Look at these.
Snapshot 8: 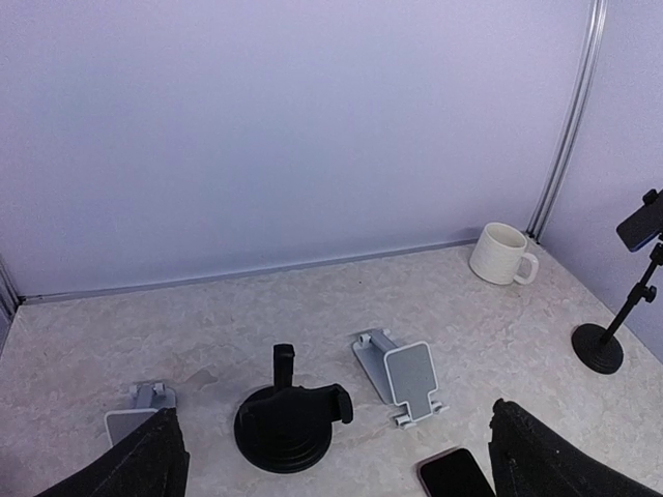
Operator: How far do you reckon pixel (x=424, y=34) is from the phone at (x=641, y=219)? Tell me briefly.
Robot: Roughly 44.0cm in a straight line.
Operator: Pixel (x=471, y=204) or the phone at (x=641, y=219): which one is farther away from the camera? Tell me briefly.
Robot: pixel (x=471, y=204)
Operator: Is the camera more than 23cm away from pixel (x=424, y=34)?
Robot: Yes
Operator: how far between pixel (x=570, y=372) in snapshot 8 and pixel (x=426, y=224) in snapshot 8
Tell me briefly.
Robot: Best guess: 40.4cm.
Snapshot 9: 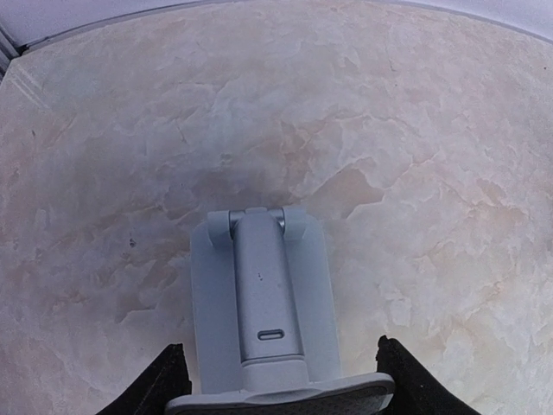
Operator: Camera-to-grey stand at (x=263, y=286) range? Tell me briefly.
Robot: Roughly 10.1cm.
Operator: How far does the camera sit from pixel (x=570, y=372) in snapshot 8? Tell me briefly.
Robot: 48.1cm from the camera.
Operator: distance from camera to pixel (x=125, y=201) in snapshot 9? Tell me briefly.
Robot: Somewhere near 17.8cm.
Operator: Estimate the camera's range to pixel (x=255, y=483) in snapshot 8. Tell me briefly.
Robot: Its depth is about 32.6cm.
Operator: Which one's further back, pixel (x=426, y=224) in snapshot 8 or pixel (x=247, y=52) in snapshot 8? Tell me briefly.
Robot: Looks like pixel (x=426, y=224) in snapshot 8.
